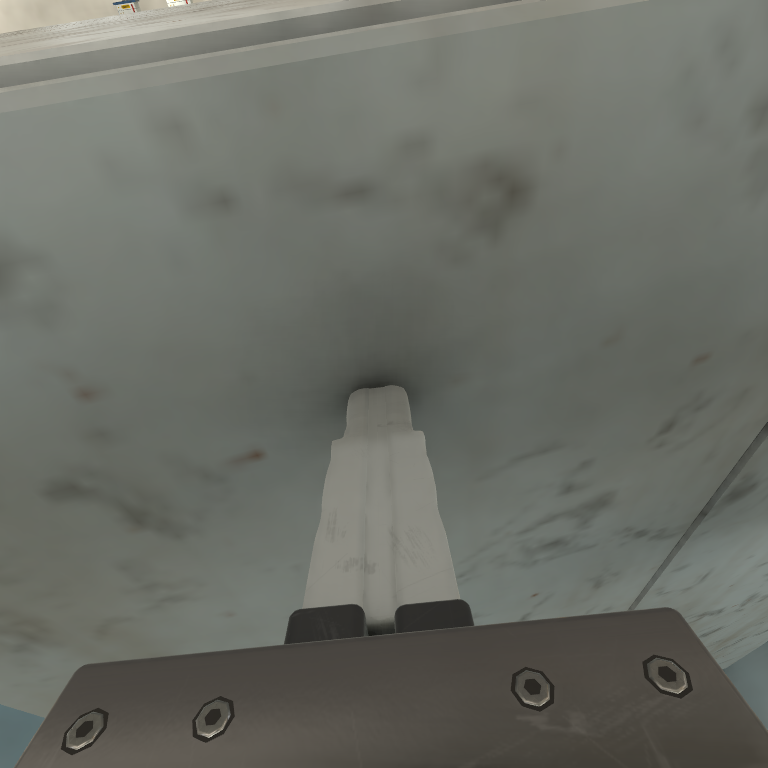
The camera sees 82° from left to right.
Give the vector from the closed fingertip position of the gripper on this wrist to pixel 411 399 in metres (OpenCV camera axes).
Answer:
(0.013, -0.003, 0.009)

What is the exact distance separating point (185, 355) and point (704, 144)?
17.3 centimetres

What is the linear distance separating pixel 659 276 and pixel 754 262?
0.043 metres

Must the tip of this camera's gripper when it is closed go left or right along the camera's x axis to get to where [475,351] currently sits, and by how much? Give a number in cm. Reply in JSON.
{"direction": "right", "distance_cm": 3.7}

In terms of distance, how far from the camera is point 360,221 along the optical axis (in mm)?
124

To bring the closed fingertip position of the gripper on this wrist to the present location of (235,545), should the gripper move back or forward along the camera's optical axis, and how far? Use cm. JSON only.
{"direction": "forward", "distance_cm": 4.7}

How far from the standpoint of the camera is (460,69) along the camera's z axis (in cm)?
10.5

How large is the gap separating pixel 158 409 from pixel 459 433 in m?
0.123

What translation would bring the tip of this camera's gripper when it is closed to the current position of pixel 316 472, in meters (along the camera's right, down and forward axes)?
(-0.028, 0.030, 0.025)

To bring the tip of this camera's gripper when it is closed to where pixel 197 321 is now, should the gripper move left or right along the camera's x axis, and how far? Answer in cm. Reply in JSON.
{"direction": "left", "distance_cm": 5.5}

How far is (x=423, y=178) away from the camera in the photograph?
0.120 metres

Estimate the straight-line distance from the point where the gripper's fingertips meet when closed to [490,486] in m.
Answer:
0.102

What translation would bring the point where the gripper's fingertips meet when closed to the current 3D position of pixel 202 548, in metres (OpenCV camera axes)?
(-0.086, 0.070, 0.042)

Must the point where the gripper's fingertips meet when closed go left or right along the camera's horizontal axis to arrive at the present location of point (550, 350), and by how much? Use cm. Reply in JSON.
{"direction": "right", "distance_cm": 6.9}

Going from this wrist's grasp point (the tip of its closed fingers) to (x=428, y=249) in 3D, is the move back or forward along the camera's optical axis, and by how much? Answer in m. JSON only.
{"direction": "back", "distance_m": 0.033}

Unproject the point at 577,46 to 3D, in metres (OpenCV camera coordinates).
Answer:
(0.048, -0.083, 0.108)

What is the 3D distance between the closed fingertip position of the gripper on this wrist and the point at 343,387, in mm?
16

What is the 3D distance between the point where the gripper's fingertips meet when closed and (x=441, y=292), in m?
0.050

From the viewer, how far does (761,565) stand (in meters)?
0.491

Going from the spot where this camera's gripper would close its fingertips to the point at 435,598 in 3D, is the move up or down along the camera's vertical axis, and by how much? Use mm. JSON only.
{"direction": "down", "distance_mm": 28}
